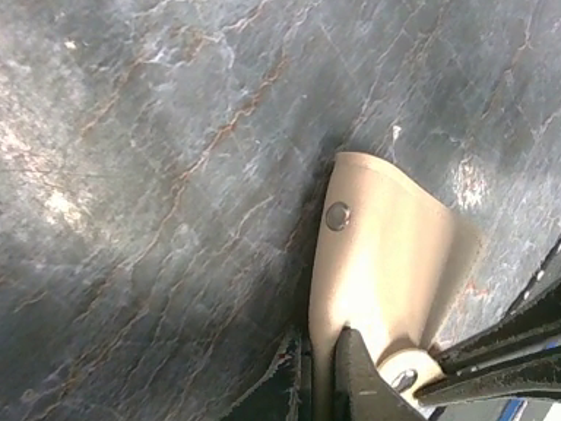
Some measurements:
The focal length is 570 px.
1. In this picture, how far from the camera is the card holder near x=390, y=244, in mm? Number only.
147
2. Distance of the card holder near x=390, y=244 relative to pixel x=332, y=3, in mm? Number only.
60
3. What's the z-distance of pixel x=332, y=3 from the camera, in mm? Number only.
137
